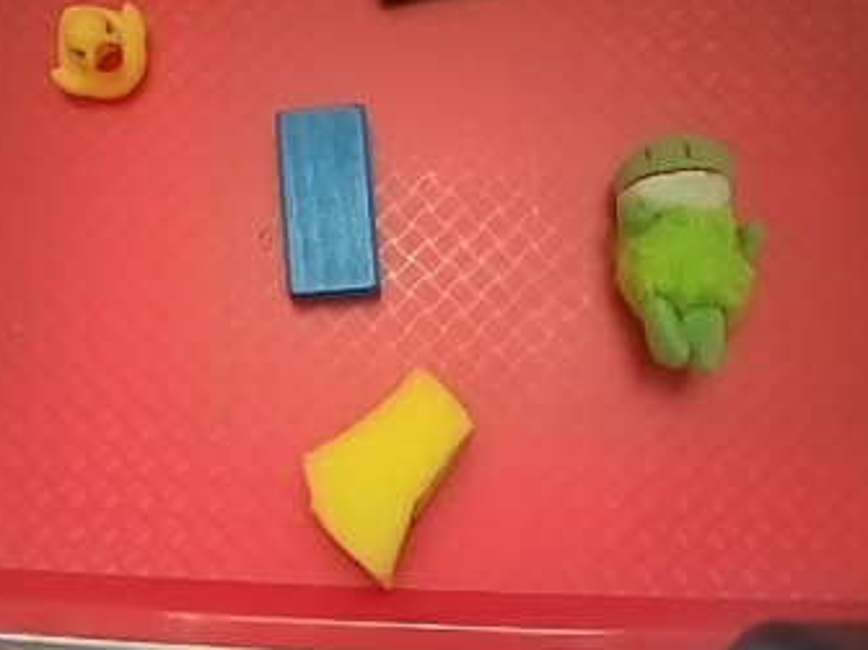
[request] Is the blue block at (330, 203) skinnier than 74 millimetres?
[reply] yes
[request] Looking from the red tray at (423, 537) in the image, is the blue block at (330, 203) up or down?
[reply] up
